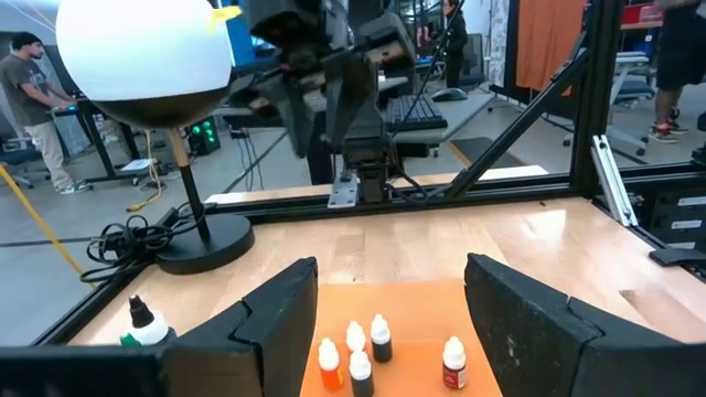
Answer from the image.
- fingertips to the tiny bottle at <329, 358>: 9.1 in
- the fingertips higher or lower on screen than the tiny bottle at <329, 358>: higher
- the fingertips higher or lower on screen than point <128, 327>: higher
